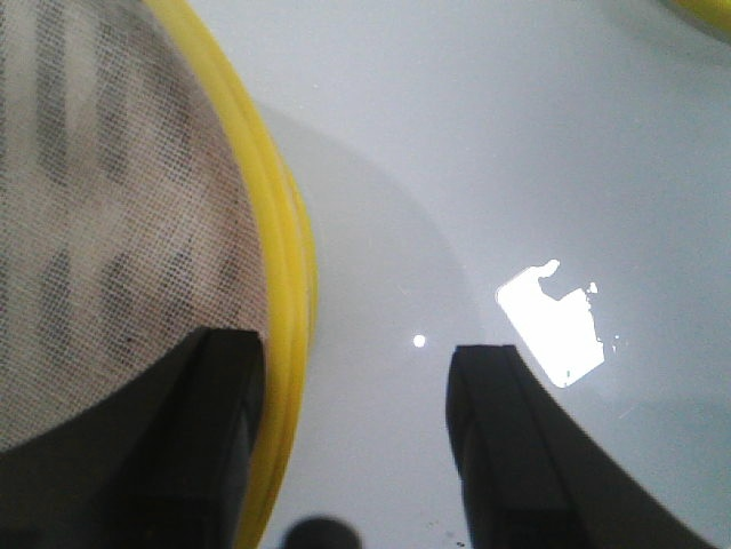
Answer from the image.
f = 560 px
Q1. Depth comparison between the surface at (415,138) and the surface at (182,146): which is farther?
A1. surface at (415,138)

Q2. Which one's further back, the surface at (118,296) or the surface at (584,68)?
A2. surface at (584,68)

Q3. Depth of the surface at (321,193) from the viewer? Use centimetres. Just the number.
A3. 24.2

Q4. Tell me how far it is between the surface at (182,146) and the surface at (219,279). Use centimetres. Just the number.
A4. 3.7

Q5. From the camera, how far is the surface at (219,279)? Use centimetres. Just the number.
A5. 15.4

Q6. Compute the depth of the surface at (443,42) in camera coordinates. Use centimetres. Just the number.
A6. 24.4

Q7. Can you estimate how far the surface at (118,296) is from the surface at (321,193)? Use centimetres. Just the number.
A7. 10.3

